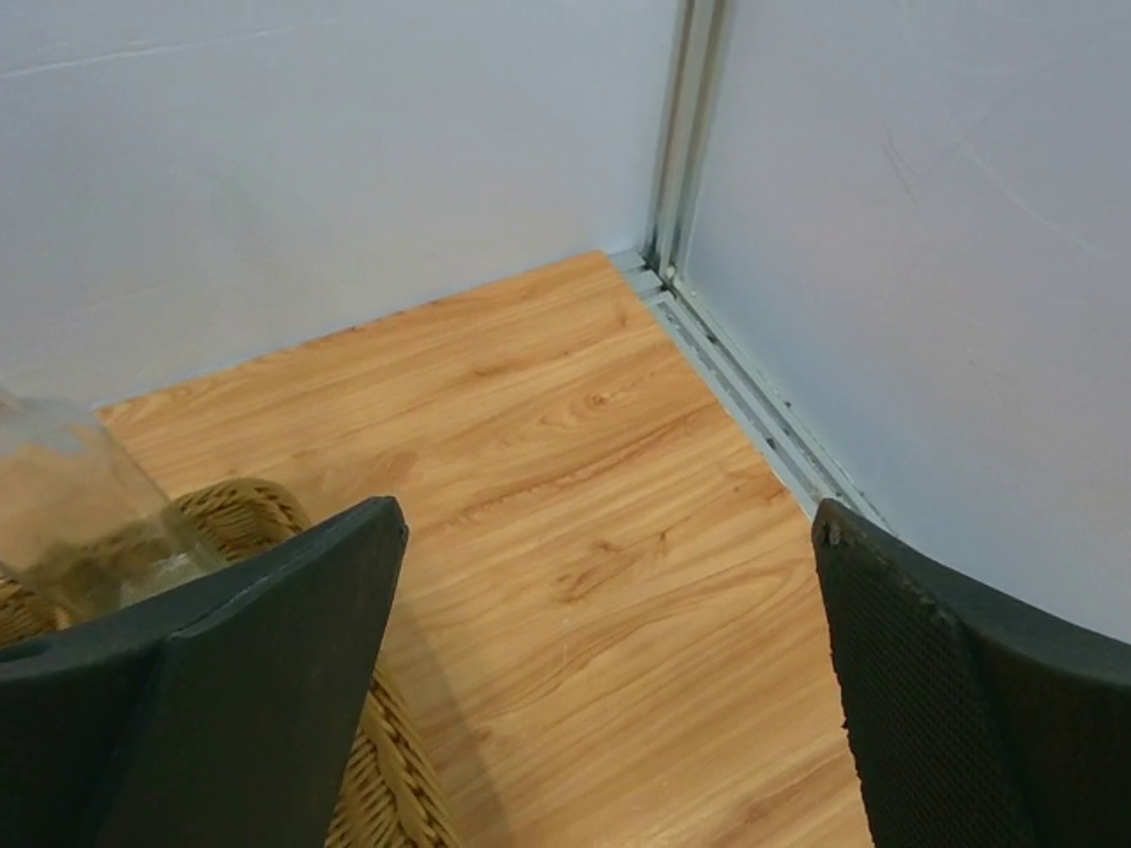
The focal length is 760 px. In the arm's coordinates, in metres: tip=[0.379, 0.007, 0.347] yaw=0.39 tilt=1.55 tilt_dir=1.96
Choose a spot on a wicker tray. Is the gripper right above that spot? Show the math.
Wicker tray: at (248, 516)
Going straight down, the gripper lands at: (581, 843)
Offset right in the picture ~ -0.208 m
Offset up in the picture ~ 0.162 m
Picture right, in the arm's axes = (cos(yaw), sin(yaw)) = (cos(0.39), sin(0.39)) = (0.925, 0.380)
Picture up, in the arm's axes = (-sin(yaw), cos(yaw)) = (-0.380, 0.925)
Move = offset right * picture right + offset up * picture up = -0.208 * (0.925, 0.380) + 0.162 * (-0.380, 0.925) = (-0.254, 0.071) m
Target = tip + move = (0.379, 0.007) + (-0.254, 0.071) = (0.125, 0.078) m
Distance to move = sqrt((-0.254)**2 + 0.071**2) = 0.264 m
Lined up (within 0.02 m)? 0.264 >= 0.02, so no
